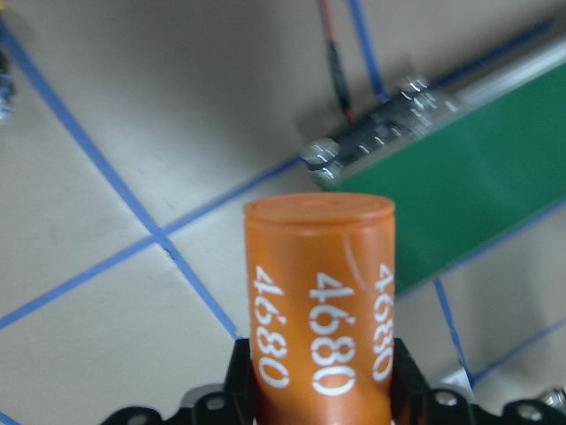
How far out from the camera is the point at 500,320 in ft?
1.988

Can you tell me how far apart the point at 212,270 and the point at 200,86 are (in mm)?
182

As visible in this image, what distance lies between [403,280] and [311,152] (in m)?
0.164

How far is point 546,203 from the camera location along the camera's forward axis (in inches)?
16.13

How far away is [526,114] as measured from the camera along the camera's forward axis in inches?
13.88

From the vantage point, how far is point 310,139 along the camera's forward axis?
1.250 ft

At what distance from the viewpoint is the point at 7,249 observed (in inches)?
13.60

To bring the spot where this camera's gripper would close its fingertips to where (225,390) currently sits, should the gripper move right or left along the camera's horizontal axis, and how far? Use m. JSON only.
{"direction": "left", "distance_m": 0.030}

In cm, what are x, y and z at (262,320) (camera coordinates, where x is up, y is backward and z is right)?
(-3.2, -12.1, -0.7)

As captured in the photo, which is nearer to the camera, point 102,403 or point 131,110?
point 131,110

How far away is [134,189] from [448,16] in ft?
1.046

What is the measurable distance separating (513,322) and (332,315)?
62.0 cm

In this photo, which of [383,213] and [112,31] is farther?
[112,31]

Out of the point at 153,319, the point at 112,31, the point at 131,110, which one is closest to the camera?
the point at 112,31

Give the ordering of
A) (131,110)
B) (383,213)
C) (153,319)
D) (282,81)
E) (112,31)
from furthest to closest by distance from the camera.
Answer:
1. (153,319)
2. (282,81)
3. (131,110)
4. (112,31)
5. (383,213)

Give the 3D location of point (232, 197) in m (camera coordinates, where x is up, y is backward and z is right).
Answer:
(0.014, -0.385, -0.052)

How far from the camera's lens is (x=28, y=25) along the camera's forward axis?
281 mm

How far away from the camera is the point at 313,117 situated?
37.2 centimetres

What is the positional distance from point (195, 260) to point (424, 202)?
0.223 meters

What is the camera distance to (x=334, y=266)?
4.31 inches

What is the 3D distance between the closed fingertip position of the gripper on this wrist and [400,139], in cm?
21.8

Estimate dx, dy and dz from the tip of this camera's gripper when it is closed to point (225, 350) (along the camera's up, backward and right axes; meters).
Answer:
(-0.101, -0.310, -0.082)

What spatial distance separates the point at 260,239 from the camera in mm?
116

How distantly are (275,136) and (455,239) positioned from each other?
0.198 meters

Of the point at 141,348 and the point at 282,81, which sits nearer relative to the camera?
the point at 282,81

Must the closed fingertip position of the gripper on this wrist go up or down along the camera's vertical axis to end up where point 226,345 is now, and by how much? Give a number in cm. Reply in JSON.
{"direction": "down", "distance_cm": 9.5}

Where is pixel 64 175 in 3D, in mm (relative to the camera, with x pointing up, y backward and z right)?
(29, -333, -181)
